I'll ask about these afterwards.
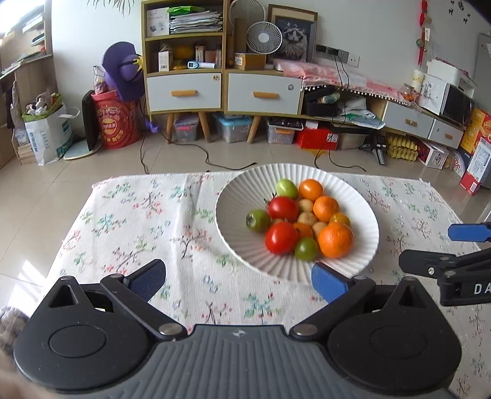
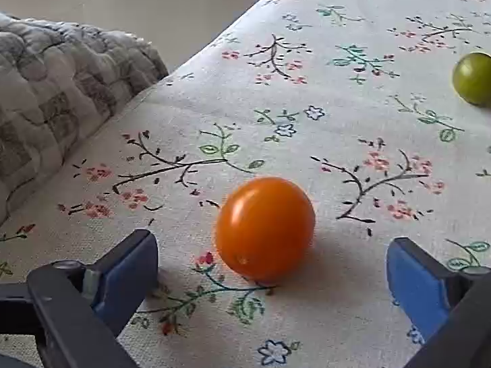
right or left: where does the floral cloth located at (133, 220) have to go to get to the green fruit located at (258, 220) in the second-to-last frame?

right

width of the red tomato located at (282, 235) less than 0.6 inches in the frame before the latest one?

no

